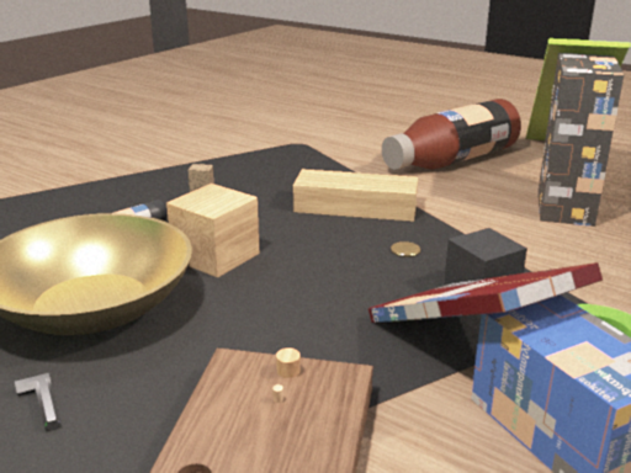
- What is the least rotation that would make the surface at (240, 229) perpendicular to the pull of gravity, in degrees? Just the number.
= 90
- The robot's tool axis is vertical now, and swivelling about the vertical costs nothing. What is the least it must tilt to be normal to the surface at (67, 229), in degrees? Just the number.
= 63
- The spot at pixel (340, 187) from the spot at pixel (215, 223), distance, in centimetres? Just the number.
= 13.6
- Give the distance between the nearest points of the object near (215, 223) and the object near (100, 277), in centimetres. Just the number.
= 0.9
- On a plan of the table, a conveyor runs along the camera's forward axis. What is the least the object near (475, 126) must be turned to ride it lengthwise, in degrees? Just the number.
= 53
